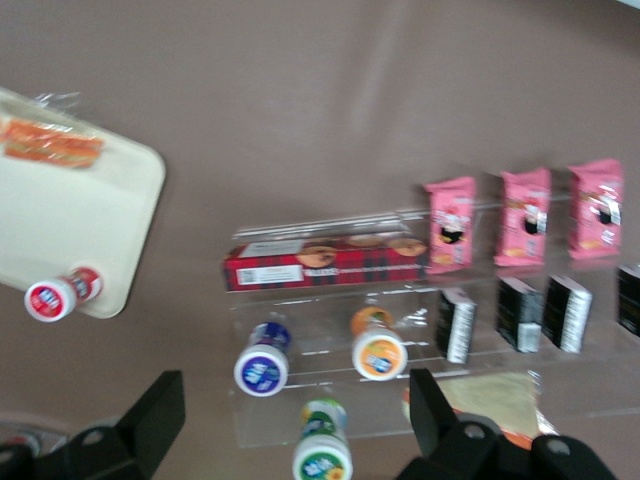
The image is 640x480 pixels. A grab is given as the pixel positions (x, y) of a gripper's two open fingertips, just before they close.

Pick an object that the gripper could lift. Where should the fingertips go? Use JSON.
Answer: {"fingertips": [[48, 270], [77, 317]]}

